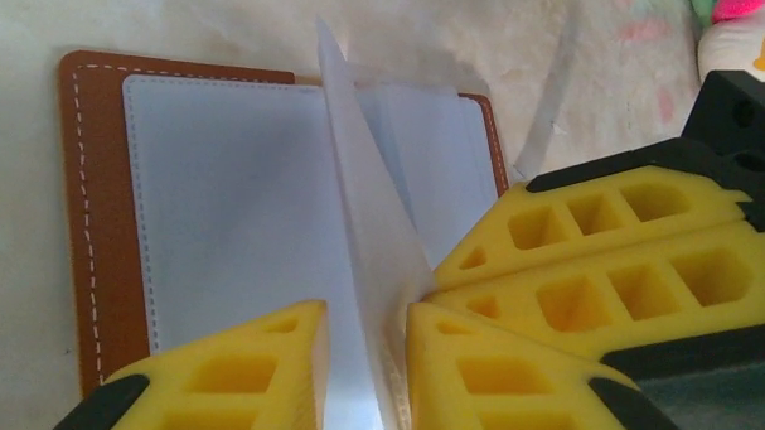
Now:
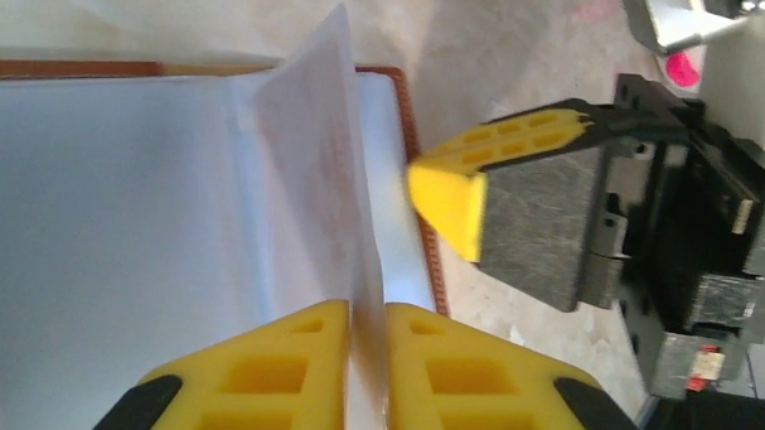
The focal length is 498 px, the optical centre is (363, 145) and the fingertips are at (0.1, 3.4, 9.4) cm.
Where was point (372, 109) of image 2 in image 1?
[459, 133]
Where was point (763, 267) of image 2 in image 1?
out of view
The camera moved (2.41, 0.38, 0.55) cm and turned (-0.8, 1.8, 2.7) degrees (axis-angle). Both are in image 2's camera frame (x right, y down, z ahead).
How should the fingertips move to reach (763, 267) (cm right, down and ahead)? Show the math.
Same point in image 1: out of view, so can't triangulate
Estimated depth ≈ 11.8 cm
Right of the camera = (x - centre x) × depth / focal length = (763 - 363) × 11.8 / 498 = 9.5 cm
Down from the camera = (y - centre y) × depth / focal length = (267 - 145) × 11.8 / 498 = 2.9 cm
Offset = (right, down, depth) - fingertips = (9.5, 2.9, 11.8) - (0.1, 3.4, 9.4) = (9.4, -0.5, 2.4) cm
Would the fingertips close on that exact spot? no
